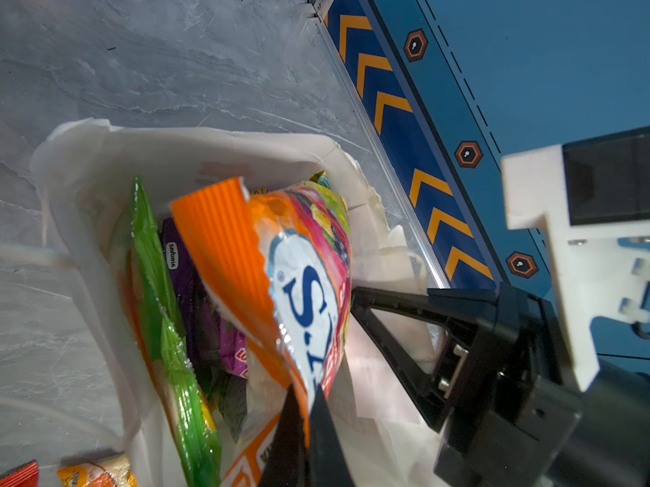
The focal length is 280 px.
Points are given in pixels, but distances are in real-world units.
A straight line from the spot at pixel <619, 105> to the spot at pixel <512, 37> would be 0.149 m long.
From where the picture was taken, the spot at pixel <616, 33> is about 0.332 m away.
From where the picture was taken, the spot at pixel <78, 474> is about 0.258 m away.
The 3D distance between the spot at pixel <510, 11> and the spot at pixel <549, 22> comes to 0.050 m.
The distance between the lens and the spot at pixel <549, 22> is 0.366 m.
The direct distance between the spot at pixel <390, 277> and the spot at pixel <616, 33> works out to 0.398 m.
